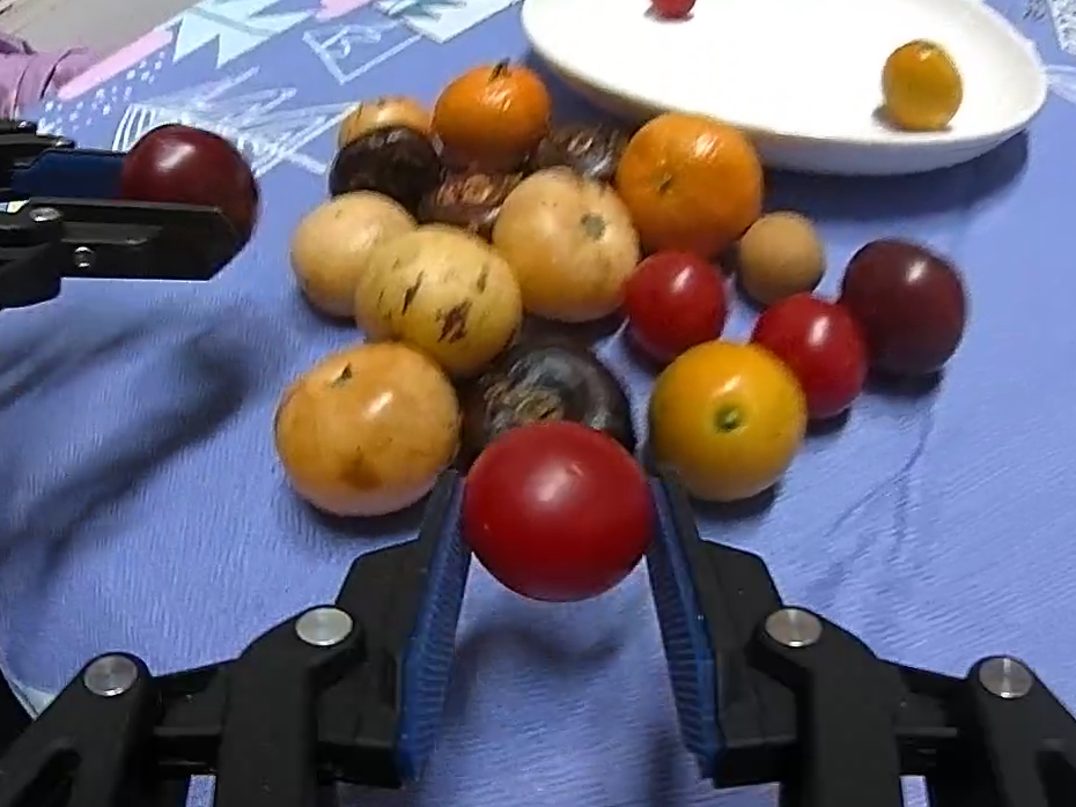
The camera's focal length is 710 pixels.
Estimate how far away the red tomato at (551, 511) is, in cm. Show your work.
Actual span ≈ 2.9 cm
Edges: (464, 511), (653, 511)
Apparent span = 653 - 464 = 189 px
Distance = focal length · actual span / apparent span = 710 · 2.9 / 189 = 10.9 cm
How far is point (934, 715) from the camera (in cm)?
6.3
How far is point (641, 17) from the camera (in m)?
0.366
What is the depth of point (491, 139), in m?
0.259
